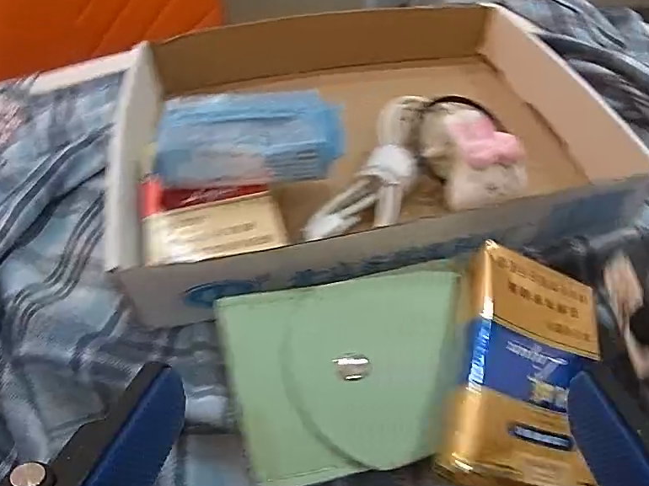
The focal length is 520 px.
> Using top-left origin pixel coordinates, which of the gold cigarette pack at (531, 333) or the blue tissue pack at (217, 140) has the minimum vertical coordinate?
the blue tissue pack
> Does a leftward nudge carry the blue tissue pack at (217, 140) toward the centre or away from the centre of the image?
away from the centre
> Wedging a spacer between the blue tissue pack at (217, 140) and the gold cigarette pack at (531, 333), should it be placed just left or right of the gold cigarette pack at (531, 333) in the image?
left
